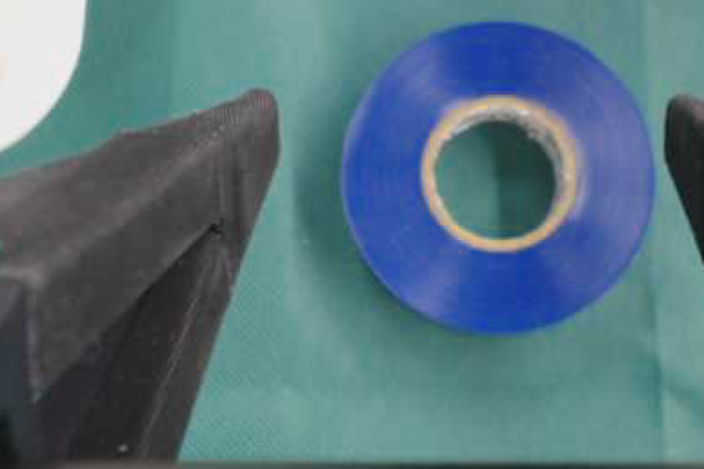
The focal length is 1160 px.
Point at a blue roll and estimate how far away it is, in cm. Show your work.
Location: (484, 71)
Endpoints: (342, 178), (653, 178)
Size in pixels = 653 - 342 = 311 px
True size ≈ 7.3 cm
Distance = focal length × true size / size in pixels = 1160 × 7.3 / 311 = 27.2 cm
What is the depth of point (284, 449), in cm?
27.1
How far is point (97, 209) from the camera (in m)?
0.112
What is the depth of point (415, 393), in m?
0.275
